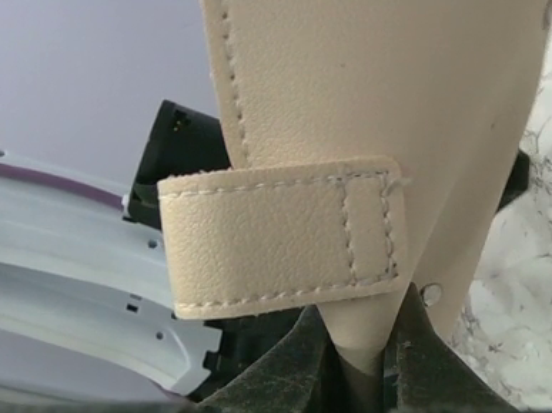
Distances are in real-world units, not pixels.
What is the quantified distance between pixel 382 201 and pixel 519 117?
5.0 centimetres

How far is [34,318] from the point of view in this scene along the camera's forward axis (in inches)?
17.01

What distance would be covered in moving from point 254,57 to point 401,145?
2.8cm

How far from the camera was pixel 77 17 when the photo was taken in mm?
703

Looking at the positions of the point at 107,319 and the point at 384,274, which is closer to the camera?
the point at 384,274

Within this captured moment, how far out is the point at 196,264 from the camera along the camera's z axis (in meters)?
0.097

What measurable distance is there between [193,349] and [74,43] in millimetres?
409

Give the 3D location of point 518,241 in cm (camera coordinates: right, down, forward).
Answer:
(16.0, 2.3, 38.8)

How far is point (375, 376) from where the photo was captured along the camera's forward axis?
9.1 cm

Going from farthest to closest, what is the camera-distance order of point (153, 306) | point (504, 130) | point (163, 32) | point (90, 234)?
point (163, 32) > point (153, 306) > point (90, 234) > point (504, 130)

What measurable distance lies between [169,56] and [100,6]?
3.26 inches

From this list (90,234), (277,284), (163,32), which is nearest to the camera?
(277,284)

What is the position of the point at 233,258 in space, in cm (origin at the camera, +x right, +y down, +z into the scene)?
(-0.6, 0.8, 9.7)

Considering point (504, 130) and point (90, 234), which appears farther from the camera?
point (90, 234)

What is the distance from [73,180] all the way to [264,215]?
304 mm

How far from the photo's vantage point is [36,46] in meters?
0.709

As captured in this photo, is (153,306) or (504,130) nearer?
(504,130)

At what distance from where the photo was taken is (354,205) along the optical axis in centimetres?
9.7

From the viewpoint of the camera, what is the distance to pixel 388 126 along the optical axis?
0.337ft

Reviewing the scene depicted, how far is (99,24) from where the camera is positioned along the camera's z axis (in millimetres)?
707

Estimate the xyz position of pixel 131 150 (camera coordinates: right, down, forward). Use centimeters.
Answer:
(-15.7, -6.3, 74.5)

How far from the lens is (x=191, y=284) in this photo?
98 millimetres

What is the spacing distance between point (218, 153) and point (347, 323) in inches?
8.78
